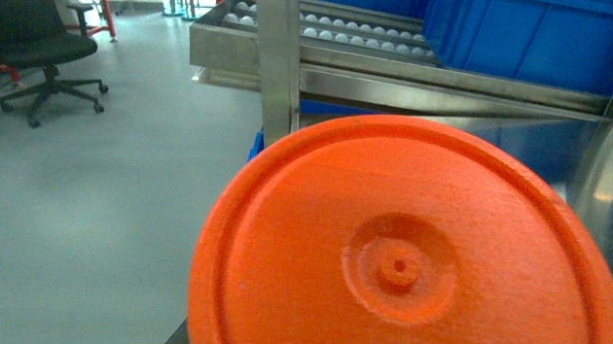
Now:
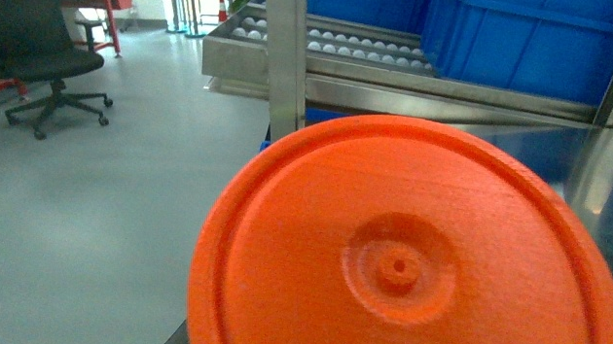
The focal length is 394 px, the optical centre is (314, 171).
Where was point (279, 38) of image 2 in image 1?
[270, 26]
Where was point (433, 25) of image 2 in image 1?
[435, 10]
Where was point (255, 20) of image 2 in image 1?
[248, 5]
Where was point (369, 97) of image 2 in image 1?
[367, 89]
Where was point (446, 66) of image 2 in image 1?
[449, 54]
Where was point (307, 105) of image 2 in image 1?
[302, 97]
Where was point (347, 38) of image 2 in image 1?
[345, 23]
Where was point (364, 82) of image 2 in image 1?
[362, 72]
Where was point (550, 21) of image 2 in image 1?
[561, 6]
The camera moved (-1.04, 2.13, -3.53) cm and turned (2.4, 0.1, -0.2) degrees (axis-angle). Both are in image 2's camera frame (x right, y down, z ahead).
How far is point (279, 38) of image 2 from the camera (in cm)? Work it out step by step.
In image 1: (270, 26)
Lens distortion: small
With the camera's turn undone = (270, 26) rotated by (-2.4, -0.1, 0.2) degrees = (270, 44)
Parallax in x = 270 - 279 = -9 px, too small to triangulate
Estimated depth: about 66.6 cm
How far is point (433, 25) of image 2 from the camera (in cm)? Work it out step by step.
In image 1: (435, 10)
Lens distortion: small
With the camera's turn undone = (435, 10) rotated by (-2.4, -0.1, 0.2) degrees = (433, 29)
Parallax in y = 29 - 25 = 4 px, too small to triangulate
Estimated depth: about 95.4 cm
